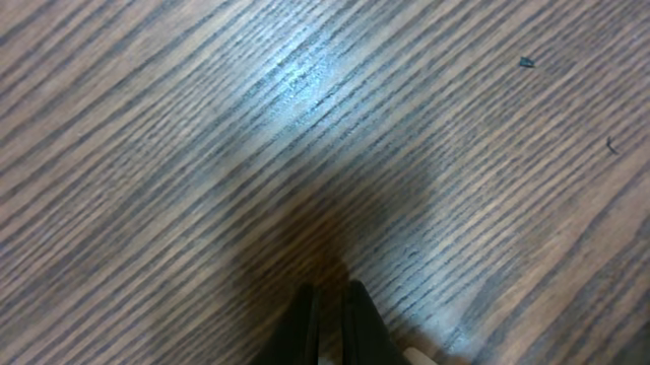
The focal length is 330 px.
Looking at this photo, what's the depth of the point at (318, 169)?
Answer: 0.097 m
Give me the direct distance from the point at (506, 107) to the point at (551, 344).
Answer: 0.075 m
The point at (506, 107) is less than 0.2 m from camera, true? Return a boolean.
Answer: true
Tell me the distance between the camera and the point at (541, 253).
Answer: 0.100 m
